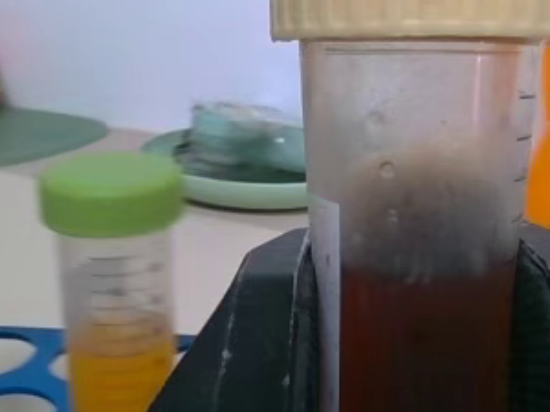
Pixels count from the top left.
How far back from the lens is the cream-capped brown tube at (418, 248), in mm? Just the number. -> 73
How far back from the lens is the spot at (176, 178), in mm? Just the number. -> 177
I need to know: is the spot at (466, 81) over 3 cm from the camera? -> Yes.
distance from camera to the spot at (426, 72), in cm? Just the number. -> 7.0
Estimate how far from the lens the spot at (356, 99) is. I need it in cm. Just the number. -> 7.3
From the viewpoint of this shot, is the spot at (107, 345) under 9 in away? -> Yes.
